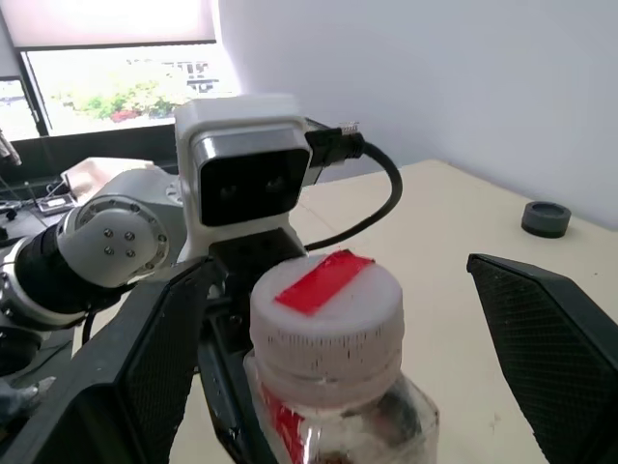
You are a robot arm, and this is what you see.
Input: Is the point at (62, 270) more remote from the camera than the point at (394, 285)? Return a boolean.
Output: True
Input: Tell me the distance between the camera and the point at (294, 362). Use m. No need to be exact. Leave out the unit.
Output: 0.09
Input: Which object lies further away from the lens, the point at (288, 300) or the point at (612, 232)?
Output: point at (612, 232)
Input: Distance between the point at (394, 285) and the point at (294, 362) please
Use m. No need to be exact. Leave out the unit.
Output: 0.03
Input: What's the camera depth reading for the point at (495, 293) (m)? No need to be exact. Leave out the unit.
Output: 0.09
